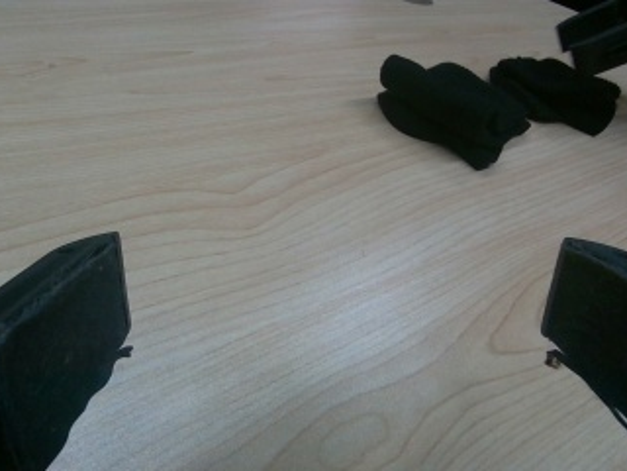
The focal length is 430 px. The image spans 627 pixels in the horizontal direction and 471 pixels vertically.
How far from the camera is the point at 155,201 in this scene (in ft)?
0.618

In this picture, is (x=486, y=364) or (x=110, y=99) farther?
(x=110, y=99)

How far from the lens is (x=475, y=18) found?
0.501m

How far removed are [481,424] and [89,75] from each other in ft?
0.924

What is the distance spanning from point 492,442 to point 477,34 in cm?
44.2

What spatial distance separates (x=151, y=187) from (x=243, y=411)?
0.375 ft

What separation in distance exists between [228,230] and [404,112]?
148 millimetres

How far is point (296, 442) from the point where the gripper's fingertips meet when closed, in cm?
5.5

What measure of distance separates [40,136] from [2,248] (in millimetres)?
79

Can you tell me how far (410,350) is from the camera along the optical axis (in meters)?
0.154

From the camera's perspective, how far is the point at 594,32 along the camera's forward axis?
337 mm

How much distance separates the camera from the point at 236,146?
230 millimetres

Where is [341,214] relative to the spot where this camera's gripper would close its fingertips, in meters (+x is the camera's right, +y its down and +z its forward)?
(0.008, -0.017, 0.089)

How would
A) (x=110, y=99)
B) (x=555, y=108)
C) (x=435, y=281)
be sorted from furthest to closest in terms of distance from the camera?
(x=555, y=108) > (x=110, y=99) > (x=435, y=281)

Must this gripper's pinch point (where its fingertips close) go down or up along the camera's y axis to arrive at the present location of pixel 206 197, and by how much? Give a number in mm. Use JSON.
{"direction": "up", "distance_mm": 25}

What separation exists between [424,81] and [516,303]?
0.140 metres

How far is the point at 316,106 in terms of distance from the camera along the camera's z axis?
0.277m

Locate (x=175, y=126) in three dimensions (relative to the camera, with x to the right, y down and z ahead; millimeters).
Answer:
(-77, -61, 234)

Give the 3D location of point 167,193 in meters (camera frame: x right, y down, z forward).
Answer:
(-0.067, -0.019, 0.193)

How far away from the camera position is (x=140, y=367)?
0.132 metres

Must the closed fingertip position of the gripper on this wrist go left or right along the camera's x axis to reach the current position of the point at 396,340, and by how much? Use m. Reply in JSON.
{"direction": "right", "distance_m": 0.025}

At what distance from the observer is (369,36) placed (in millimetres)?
396

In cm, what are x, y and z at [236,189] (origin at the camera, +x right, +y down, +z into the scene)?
(-3.7, -2.2, 20.4)

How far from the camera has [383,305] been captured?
0.167m

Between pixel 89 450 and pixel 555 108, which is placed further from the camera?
pixel 555 108

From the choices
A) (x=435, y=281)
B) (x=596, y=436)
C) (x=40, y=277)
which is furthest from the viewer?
(x=435, y=281)
